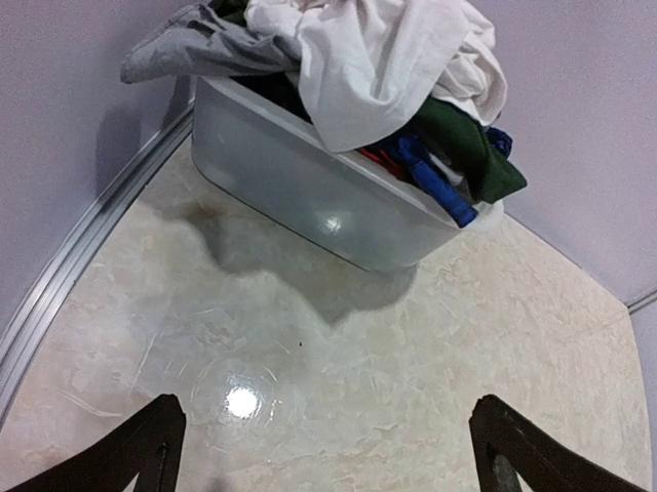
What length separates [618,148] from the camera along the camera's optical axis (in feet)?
1.525

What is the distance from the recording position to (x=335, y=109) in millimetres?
208

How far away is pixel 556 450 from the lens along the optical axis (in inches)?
2.25

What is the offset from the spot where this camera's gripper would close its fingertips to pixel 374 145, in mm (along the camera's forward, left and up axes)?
(141, -33, 119)

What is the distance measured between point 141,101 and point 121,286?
19.9cm

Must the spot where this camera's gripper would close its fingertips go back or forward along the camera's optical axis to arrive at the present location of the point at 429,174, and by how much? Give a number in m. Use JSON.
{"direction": "forward", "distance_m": 0.140}

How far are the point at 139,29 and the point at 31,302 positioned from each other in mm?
264

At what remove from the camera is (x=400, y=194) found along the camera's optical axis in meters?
0.262

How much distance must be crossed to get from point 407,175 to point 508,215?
509mm

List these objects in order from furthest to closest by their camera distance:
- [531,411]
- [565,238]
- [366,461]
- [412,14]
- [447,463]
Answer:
1. [565,238]
2. [531,411]
3. [447,463]
4. [366,461]
5. [412,14]

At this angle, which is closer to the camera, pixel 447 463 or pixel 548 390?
pixel 447 463

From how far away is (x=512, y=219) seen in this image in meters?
0.617

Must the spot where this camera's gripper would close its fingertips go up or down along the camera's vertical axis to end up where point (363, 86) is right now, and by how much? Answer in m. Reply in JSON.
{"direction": "up", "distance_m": 0.144}

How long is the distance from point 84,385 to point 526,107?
2.192 ft

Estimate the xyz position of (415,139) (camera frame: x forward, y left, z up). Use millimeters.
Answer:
(232, -62, 70)

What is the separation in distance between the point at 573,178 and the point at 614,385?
43.4 centimetres

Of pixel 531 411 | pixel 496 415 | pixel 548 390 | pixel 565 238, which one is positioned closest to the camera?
pixel 496 415

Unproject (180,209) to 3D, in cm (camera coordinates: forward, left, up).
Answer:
(33.6, 14.9, 3.2)

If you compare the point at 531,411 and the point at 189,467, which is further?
the point at 531,411

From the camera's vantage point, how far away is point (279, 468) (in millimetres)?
242

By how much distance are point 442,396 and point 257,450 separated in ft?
0.682

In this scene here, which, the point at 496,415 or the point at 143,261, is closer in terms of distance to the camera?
the point at 496,415

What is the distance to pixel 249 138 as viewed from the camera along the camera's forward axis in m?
0.282

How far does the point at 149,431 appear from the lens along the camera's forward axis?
73 millimetres

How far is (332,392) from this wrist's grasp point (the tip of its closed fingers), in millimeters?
225

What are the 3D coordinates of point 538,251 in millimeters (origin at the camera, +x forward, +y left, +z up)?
(603, -419, -22)

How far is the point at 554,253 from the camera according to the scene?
63.5 centimetres
